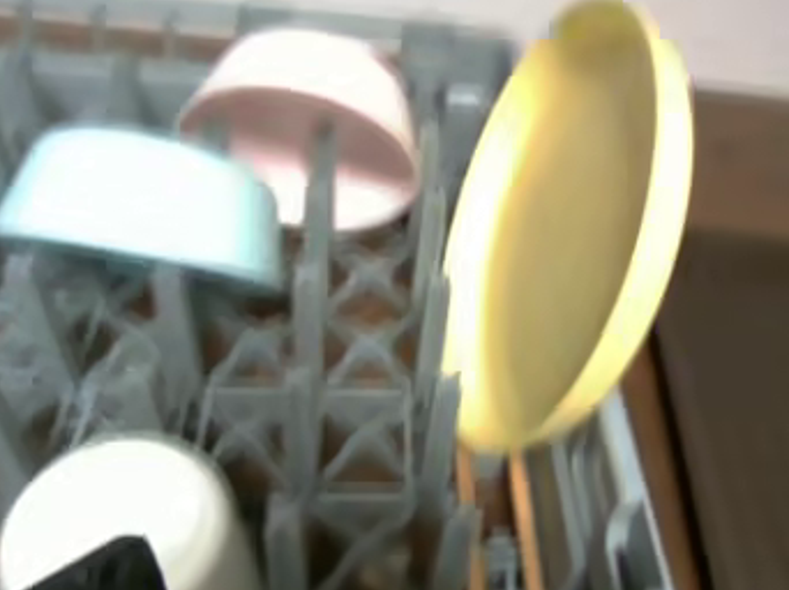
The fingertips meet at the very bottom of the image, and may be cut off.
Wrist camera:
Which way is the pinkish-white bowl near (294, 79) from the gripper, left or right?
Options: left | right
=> left
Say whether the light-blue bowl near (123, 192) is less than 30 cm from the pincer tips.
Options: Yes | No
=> Yes
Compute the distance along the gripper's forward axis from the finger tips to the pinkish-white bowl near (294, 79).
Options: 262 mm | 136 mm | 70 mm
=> 262 mm
